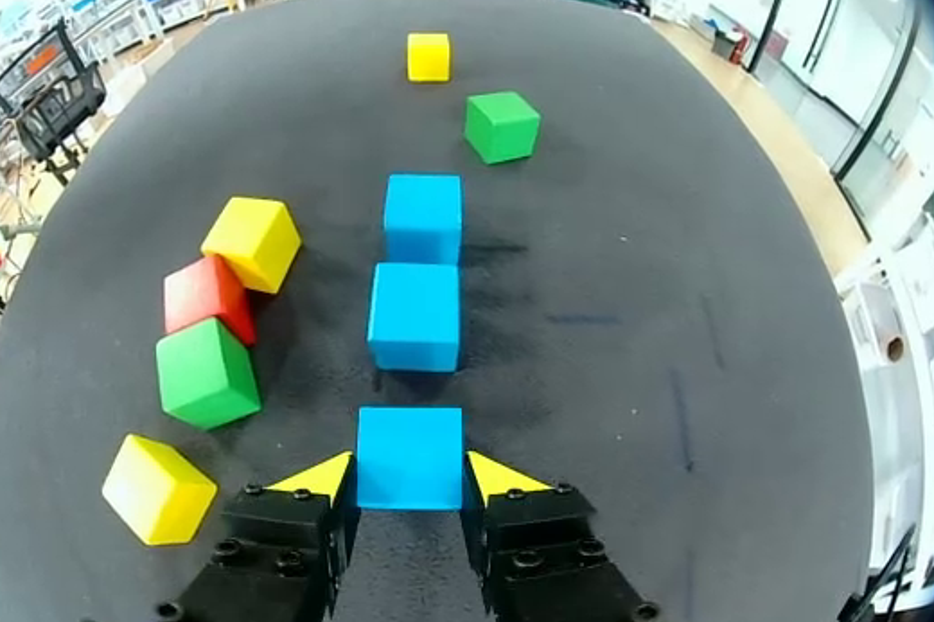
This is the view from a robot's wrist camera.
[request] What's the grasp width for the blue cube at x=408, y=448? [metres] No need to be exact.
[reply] 0.03
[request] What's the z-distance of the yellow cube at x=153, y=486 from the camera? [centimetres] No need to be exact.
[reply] 10
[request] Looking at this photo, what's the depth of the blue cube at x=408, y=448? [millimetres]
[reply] 104
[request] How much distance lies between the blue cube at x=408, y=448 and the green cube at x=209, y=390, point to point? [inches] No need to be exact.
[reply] 3
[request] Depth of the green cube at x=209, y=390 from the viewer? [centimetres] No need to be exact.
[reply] 11
